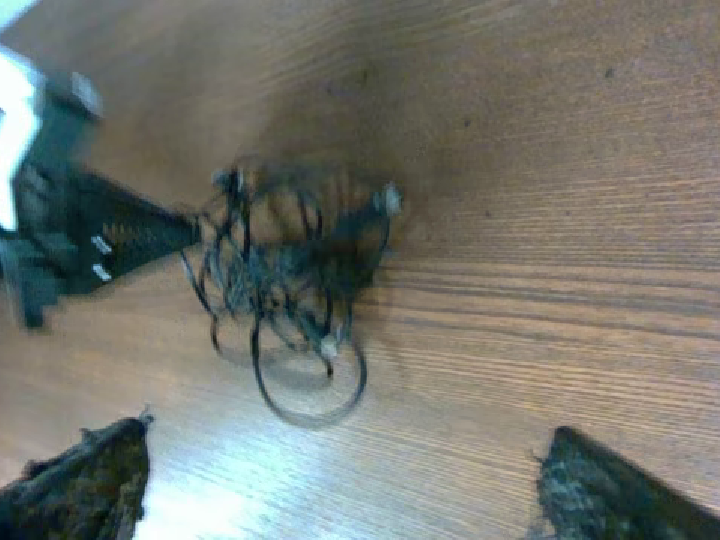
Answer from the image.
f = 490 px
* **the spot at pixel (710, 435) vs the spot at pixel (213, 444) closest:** spot at pixel (710, 435)
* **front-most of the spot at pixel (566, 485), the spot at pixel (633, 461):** spot at pixel (566, 485)
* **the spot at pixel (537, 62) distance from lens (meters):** 0.253
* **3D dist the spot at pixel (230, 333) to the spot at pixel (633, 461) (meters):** 0.278
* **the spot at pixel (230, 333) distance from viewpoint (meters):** 0.379
